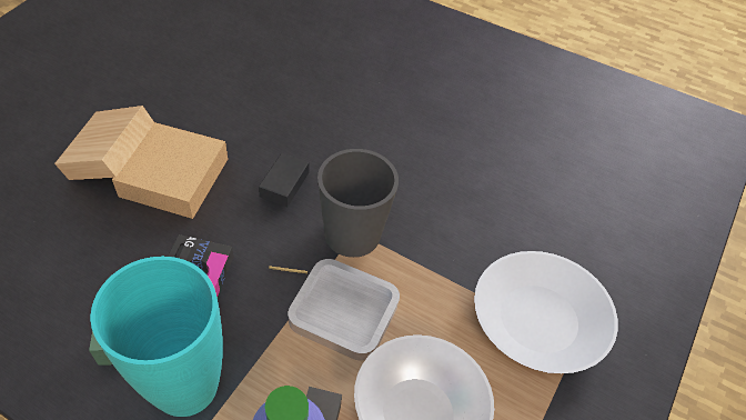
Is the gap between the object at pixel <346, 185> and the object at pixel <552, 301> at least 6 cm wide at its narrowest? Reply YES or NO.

YES.

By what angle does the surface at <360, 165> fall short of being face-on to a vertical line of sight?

85 degrees.

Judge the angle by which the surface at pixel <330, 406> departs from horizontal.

0 degrees.

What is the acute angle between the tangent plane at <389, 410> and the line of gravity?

87 degrees.

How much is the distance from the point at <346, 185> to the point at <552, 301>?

25 cm.

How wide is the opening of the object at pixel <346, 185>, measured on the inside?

7 cm.

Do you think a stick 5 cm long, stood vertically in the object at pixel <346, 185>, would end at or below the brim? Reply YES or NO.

YES.

